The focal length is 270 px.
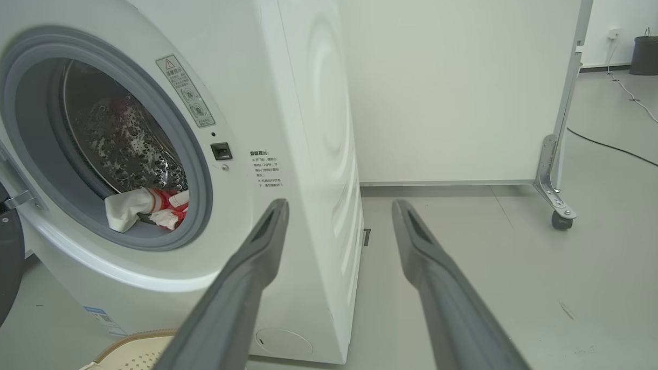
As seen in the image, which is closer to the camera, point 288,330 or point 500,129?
point 288,330

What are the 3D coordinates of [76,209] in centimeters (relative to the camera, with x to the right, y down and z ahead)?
(-41.5, 4.1, 41.9)

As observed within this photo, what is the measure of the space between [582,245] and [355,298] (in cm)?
62.0

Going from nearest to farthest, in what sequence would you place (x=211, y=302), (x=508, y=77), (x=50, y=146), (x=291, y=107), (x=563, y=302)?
(x=211, y=302)
(x=291, y=107)
(x=50, y=146)
(x=563, y=302)
(x=508, y=77)

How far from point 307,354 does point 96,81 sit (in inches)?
24.99

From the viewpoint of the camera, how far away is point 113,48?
26.9 cm

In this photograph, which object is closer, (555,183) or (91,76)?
(91,76)

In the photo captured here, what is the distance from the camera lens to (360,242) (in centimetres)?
76.8

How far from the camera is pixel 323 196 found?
380 millimetres

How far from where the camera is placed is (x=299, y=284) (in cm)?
38.4

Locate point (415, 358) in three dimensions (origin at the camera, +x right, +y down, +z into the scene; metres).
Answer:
(0.168, 0.338, 0.507)

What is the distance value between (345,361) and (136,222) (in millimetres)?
461

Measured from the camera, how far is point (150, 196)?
484 mm

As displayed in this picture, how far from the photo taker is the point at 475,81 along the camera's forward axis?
720 millimetres

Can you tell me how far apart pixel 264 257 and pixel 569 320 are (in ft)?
2.379

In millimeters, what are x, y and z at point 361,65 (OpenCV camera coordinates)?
(96, -347, 759)

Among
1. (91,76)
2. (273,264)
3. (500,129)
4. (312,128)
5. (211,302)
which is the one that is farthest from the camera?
(500,129)

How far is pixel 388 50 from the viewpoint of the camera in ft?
2.371

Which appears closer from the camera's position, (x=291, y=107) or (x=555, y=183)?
(x=291, y=107)

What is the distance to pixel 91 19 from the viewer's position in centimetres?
25.3

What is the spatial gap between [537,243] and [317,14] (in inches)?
31.04

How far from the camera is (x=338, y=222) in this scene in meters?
0.474

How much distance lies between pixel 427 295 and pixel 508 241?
2.702ft
